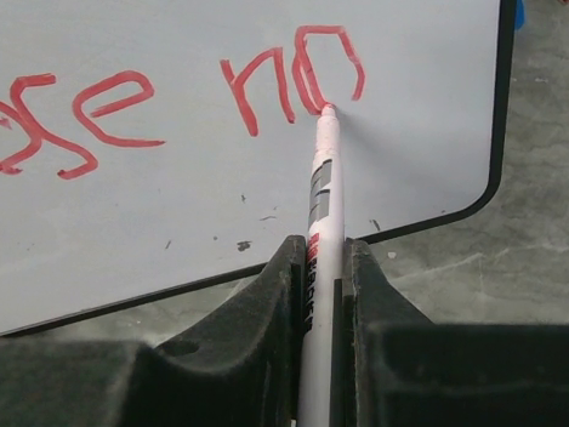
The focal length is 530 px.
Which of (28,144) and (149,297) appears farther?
(149,297)

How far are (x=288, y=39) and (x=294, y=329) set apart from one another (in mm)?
100

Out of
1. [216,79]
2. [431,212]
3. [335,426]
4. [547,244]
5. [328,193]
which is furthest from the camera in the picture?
[547,244]

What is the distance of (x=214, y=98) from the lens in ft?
0.59

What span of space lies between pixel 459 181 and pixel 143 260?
13.9cm

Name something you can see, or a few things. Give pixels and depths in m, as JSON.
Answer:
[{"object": "marker", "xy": [323, 171], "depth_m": 0.160}, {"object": "whiteboard", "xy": [131, 7], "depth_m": 0.156}]

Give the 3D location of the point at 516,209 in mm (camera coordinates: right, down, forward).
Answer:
(122, -2, 265)

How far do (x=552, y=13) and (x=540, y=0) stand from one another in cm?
1.0

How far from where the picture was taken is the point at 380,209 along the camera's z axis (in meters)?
0.23

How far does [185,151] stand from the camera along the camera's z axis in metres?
0.20

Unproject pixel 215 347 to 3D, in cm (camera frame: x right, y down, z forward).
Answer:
(-1.0, 1.9, 7.9)

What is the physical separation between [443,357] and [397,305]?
0.06 m

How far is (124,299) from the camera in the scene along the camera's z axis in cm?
24.5

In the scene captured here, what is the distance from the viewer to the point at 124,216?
0.21 m

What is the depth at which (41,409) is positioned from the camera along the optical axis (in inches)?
1.37

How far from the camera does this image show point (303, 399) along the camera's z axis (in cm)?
10.2

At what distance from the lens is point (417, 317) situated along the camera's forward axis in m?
0.09

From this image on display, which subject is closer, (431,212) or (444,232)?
(431,212)
